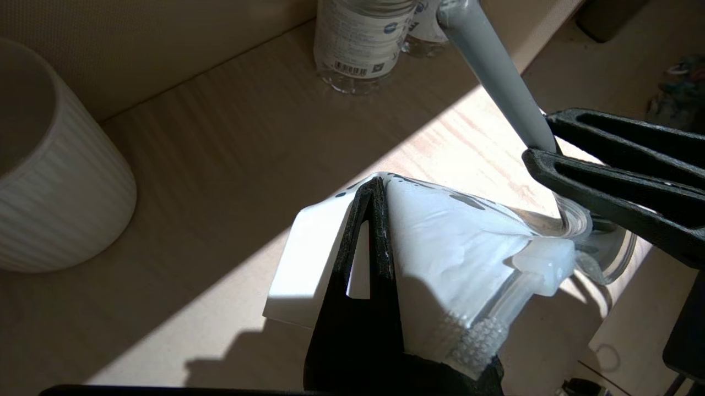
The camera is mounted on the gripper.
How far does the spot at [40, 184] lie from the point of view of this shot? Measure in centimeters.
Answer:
15.2 cm
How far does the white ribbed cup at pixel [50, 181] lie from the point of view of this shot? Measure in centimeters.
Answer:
15.6 cm
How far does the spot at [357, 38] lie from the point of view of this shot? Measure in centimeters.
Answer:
24.7 cm
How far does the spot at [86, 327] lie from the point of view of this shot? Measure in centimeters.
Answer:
20.4 cm
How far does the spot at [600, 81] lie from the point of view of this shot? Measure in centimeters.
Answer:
146.5 cm
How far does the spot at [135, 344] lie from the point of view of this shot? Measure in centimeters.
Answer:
20.6 cm
